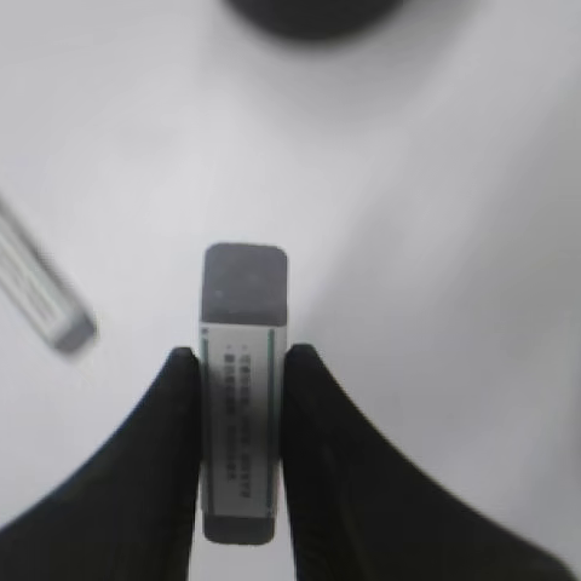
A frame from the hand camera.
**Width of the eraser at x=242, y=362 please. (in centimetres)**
about 1.4 centimetres

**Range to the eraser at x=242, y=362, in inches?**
about 4.1 inches

